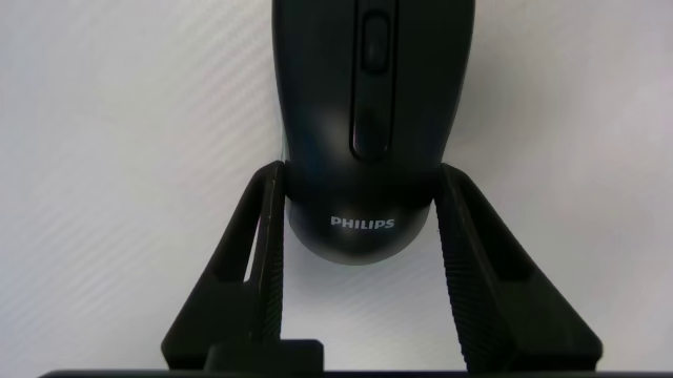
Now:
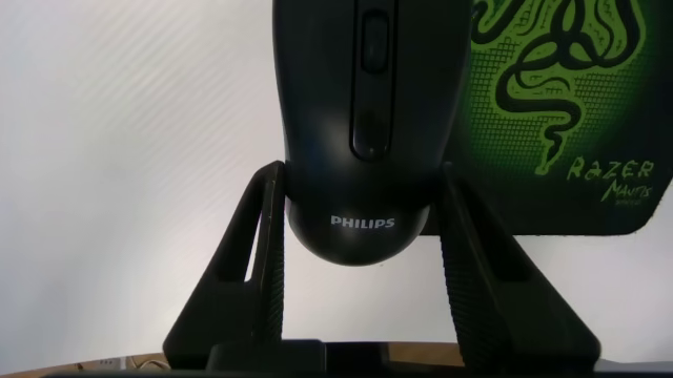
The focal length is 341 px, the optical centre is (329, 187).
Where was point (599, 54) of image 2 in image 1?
out of view
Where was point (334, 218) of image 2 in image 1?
on the gripper
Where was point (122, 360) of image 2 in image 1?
out of view
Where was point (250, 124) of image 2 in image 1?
[648, 197]
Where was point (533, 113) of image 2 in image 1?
out of view
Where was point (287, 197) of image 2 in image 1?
on the gripper
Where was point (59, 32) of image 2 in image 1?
hidden
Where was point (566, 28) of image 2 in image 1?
out of view
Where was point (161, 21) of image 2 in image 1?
[596, 46]
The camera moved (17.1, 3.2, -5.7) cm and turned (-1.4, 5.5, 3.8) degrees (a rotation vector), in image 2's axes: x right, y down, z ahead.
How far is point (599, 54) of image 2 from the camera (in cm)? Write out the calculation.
In image 1: out of view, so can't triangulate
Depth by eye ≈ 21.8 cm
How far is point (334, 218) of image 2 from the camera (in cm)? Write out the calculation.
In image 1: it moves with the camera, so can't triangulate
Depth by eye ≈ 11.1 cm
